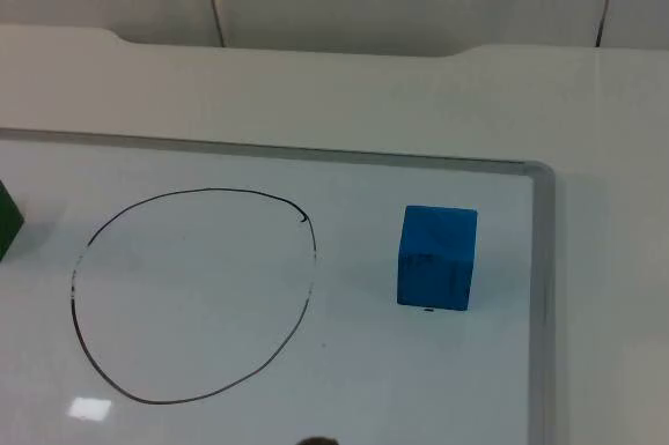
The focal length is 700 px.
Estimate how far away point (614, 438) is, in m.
0.42
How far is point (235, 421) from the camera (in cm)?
43.5
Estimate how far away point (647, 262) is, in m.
0.51
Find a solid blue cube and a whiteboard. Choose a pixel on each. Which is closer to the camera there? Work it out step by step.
Solid blue cube: at (438, 236), depth ≈ 46.0 cm
Whiteboard: at (201, 282), depth ≈ 51.4 cm
Depths: 46.0 < 51.4
Answer: solid blue cube
